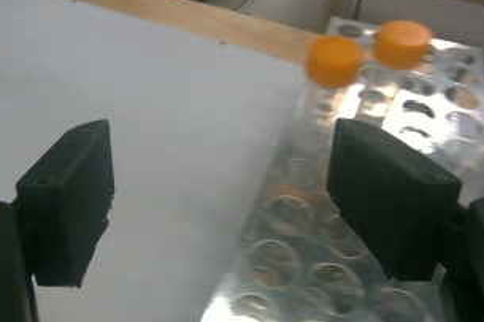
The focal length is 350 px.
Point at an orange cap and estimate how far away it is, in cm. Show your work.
Location: (403, 35)
Endpoints: (395, 67), (408, 21)
Apparent size = √((408 − 395)² + (67 − 21)²) = 48 px
Physical size ≈ 2.0 cm
Depth = focal length × physical size / apparent size = 350 × 2.0 / 48 = 14.6 cm
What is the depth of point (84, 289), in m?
0.197
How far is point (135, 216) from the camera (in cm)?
22.8
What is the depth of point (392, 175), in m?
0.077
